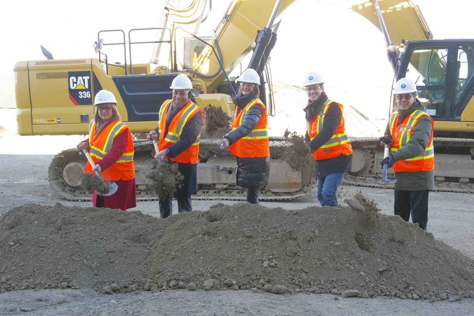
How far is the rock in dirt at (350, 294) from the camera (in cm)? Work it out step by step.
Opposite edges: (341, 294), (360, 293)
Real size ~ 14.4 cm
Size in pixels = sqrt((360 - 341)**2 + (294 - 293)**2) = 19 px
Focal length ~ 500 px
Distance = focal length * real size / size in pixels = 500 * 14.4 / 19 = 378.9 cm
